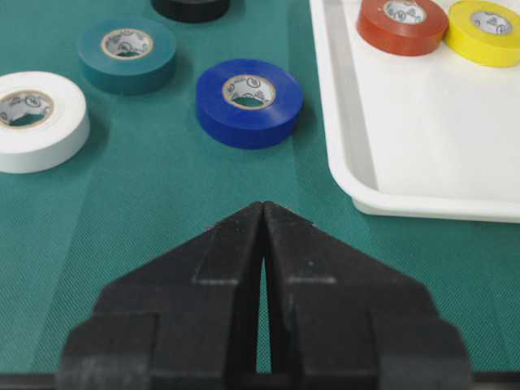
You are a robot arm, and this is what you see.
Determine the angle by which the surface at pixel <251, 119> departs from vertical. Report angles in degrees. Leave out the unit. 90
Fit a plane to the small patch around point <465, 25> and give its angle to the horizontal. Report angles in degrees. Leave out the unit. 5
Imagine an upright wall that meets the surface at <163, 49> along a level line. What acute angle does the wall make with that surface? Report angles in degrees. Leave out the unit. 88
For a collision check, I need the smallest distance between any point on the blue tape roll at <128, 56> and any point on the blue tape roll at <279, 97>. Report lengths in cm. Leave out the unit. 2.6
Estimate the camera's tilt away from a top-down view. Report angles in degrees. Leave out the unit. 40
